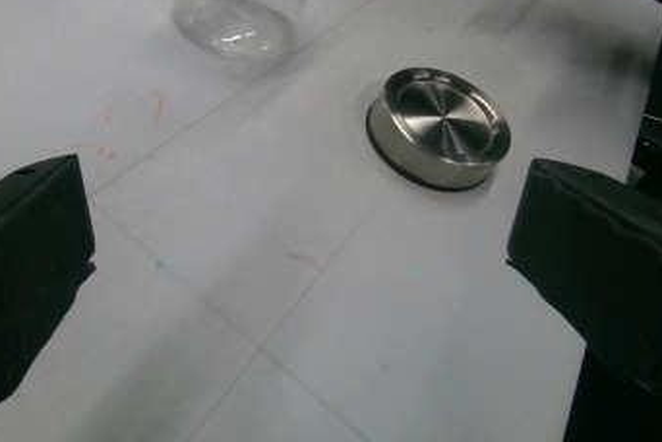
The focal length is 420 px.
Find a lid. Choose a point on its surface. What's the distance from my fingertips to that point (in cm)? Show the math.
Where the fingertips would meet: pixel (293, 191), depth ≈ 10.8 cm
Lid: pixel (438, 126), depth ≈ 21.4 cm
Forward = object depth - fingertip depth = 21.4 - 10.8 = 10.6 cm
Right of the fingertips ≈ 7.9 cm
Down from the fingertips ≈ -3.8 cm
Straight-line distance = √(forward² + right² + down²) = √(10.6² + 7.9² + (-3.8)²) = 13.8 cm
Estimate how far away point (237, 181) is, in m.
0.191
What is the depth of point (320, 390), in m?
0.147
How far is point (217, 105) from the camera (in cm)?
21.5
